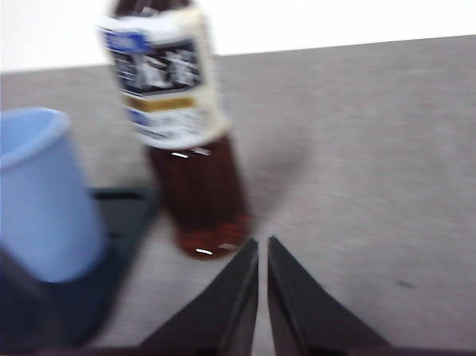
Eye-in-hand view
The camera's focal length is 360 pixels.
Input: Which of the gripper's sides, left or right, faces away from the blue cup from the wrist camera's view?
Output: Right.
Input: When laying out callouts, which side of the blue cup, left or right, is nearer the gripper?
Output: Right.
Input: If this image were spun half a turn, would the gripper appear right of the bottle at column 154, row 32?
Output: No.
